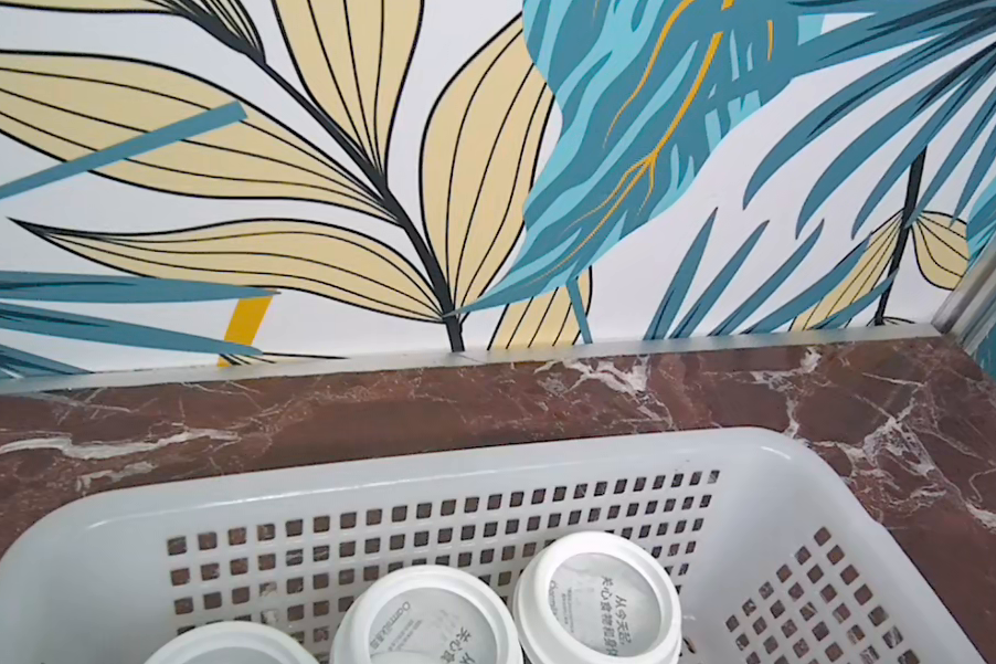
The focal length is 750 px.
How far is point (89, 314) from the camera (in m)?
0.434
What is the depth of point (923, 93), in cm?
55.5
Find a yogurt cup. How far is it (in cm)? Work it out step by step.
Pixel: (595, 600)
Edges: (521, 642), (681, 634)
Size in the image = √((681 - 521)² + (642 - 634)²) = 160 px
True size ≈ 6.5 cm
Depth = focal length × true size / size in the image = 750 × 6.5 / 160 = 30.5 cm
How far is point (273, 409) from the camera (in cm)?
44.9
